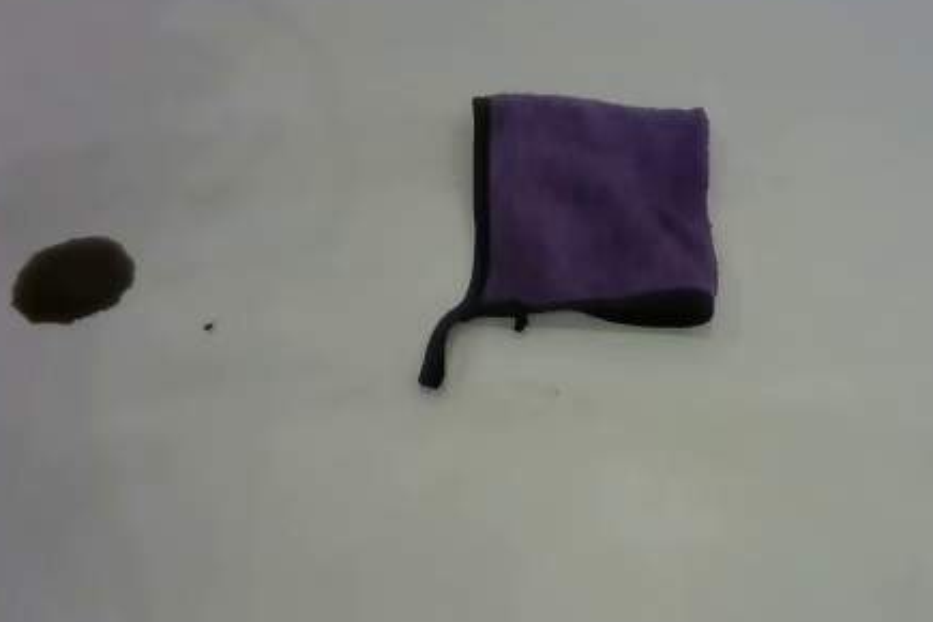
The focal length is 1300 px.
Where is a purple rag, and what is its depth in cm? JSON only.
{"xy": [593, 211], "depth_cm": 59.3}
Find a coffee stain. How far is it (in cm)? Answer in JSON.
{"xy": [73, 279], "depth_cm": 57.4}
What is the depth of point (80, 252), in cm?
58.1
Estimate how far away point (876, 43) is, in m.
0.664
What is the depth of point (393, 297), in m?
0.575
